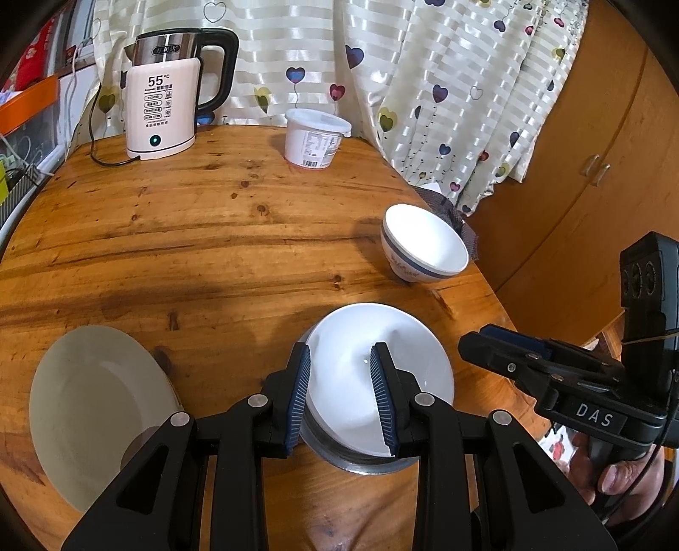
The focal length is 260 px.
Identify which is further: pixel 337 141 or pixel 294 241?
pixel 337 141

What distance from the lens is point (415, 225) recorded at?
32.2 cm

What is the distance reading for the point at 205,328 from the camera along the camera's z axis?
0.671 feet

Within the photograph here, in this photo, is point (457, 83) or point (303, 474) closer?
point (303, 474)

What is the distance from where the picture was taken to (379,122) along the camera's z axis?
662 mm

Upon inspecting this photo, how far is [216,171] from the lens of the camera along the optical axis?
0.353 m

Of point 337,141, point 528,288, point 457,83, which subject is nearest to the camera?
point 337,141

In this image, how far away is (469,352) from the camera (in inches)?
5.63

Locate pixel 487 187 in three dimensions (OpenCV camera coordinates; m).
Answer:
(0.579, -0.373, 0.834)

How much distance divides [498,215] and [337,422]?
1056 millimetres

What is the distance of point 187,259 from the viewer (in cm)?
24.0

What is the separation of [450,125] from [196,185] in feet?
2.749

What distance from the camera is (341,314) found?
0.597 feet

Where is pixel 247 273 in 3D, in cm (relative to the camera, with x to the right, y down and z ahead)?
(-9.1, -1.1, 25.4)

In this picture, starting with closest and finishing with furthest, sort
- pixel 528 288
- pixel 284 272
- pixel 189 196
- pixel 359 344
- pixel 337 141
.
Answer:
1. pixel 359 344
2. pixel 284 272
3. pixel 189 196
4. pixel 337 141
5. pixel 528 288

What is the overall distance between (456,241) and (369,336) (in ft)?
0.665

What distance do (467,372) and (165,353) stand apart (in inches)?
11.94

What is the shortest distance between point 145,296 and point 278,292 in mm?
136

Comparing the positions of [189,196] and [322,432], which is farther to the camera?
[189,196]

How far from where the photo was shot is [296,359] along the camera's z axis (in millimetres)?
108

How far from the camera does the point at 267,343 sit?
0.215m

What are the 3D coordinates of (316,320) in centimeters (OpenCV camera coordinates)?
(-2.0, 3.4, 24.6)

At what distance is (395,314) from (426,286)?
0.484 ft
